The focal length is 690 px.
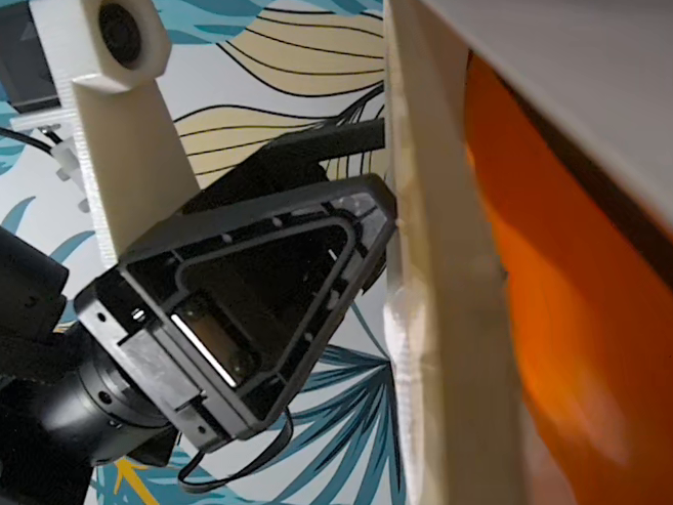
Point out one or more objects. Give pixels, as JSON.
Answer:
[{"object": "orange pack", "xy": [610, 355]}]

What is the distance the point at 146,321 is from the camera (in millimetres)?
222

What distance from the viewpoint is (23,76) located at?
0.245 meters

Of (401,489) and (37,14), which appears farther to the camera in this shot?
(401,489)

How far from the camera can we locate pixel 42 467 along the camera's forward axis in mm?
311

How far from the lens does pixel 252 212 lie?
0.204 meters

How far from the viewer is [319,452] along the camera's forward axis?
0.770 metres

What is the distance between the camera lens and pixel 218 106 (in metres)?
0.627

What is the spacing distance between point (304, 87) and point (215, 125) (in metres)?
0.083

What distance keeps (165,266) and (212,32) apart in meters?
0.424

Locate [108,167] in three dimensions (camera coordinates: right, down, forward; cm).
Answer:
(-7.3, -2.6, 24.8)

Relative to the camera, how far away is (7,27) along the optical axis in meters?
0.243

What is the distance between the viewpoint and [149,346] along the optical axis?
0.226 meters

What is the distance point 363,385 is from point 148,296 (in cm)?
54.4

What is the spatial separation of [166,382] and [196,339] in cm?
2.2

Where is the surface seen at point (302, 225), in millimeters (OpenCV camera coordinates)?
(-8, -7, 201)
